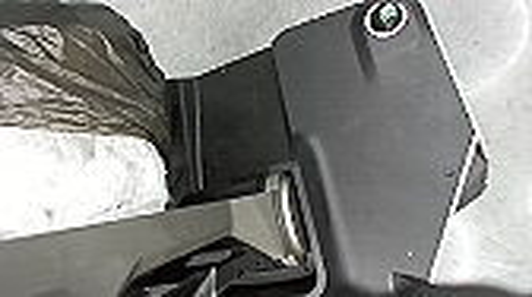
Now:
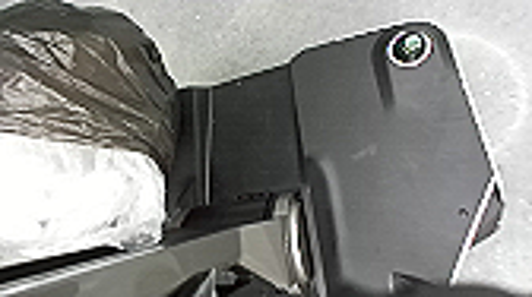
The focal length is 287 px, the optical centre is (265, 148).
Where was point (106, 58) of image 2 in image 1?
[95, 49]
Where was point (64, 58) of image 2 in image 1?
[55, 51]
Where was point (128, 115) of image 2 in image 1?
[123, 104]
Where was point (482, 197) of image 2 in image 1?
[466, 157]
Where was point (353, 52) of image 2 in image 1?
[331, 27]
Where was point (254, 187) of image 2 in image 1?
[246, 170]
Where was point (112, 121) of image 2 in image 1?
[109, 110]
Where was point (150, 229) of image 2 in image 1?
[153, 209]
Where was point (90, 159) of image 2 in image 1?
[90, 149]
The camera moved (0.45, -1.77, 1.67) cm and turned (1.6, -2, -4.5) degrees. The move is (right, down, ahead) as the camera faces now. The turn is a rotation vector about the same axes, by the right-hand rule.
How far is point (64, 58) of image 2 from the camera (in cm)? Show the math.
In image 1: (55, 51)
Lens distortion: small
Without the rotation = (55, 51) rotated by (-1.6, 2, 4.5) degrees = (79, 47)
Parallax in x = 79 − 64 = 15 px
Pixels from centre = 79 − 265 = -186 px
Depth = (focal length × move right − pixels from centre × move ahead) / parallax = (287 × 0.45 − (-186) × 1.67) / 15 = (129.15 − (-310.62)) / 15 = 439.77 / 15 = 29.3 cm
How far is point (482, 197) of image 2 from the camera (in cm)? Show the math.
In image 1: (466, 157)
Lens distortion: small
Without the rotation = (466, 157) rotated by (-1.6, 2, 4.5) degrees = (480, 182)
Parallax in y = 182 − 197 = -15 px
Pixels from centre = 182 − 148 = 34 px
Depth = (focal length × move down − pixels from centre × move ahead) / parallax = (287 × (-1.77) − 34 × 1.67) / (-15) = (-507.99 − 56.78) / (-15) = -564.77 / (-15) = 37.7 cm
